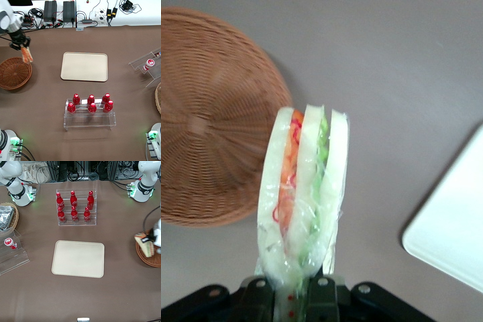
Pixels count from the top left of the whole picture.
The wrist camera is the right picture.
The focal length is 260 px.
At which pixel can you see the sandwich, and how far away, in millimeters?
(303, 201), 125 millimeters

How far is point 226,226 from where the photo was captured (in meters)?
0.445

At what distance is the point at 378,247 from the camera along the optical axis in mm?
447

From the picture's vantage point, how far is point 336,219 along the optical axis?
0.126 metres

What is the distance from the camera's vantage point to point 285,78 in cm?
38.6

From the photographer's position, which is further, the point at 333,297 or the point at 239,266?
the point at 239,266

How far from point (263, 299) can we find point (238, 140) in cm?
31.5

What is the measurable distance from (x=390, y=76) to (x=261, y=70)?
18.6cm

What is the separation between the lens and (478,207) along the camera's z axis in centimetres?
42.6

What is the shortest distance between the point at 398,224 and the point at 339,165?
0.347 meters

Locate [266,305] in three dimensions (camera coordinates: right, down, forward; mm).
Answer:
(-22, 57, 102)

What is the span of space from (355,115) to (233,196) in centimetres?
22.2

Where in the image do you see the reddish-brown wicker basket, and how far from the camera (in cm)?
(183,120), 38.7 cm

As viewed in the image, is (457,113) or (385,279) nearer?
(457,113)

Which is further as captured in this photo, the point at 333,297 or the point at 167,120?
the point at 167,120

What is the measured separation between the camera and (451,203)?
425mm

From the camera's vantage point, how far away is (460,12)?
0.361 meters

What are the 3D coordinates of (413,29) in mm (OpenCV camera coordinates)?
(131, -189, 367)

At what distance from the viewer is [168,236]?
45.2 centimetres
